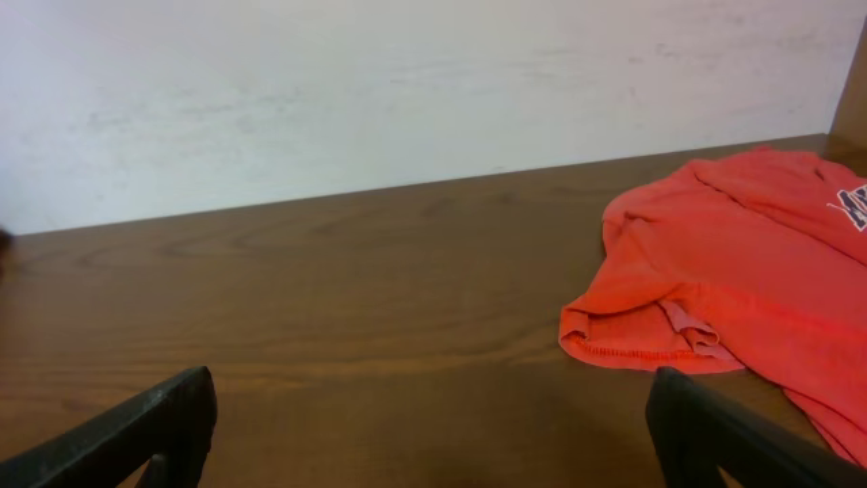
forward gap from the jaw tips along the tool axis to the red fabric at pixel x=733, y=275	22.9 cm
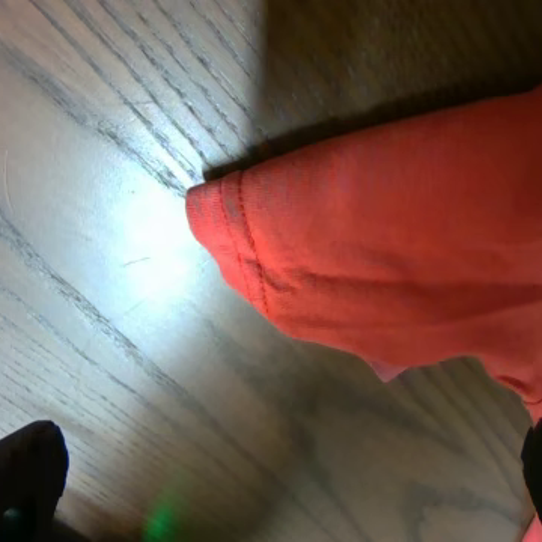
forward gap from the jaw tips along the tool axis to the red fabric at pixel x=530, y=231	7.8 cm
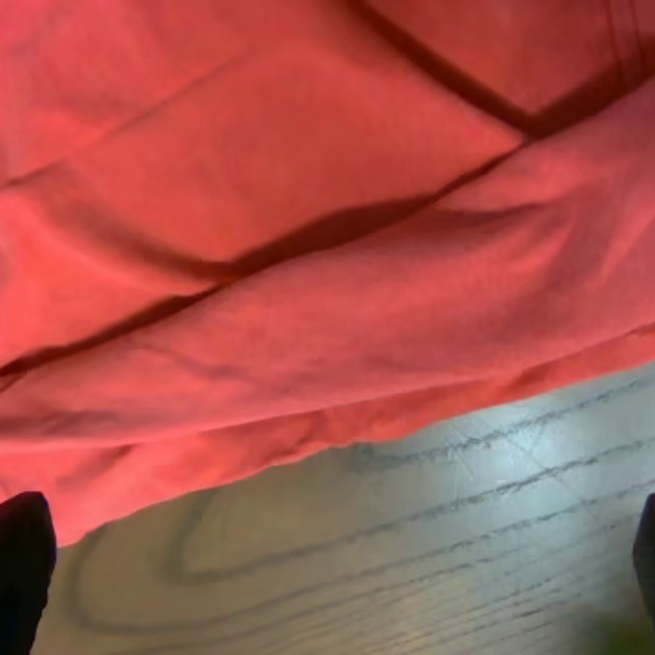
forward gap from the jaw tips along the tool axis to the red fabric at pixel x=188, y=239	16.4 cm
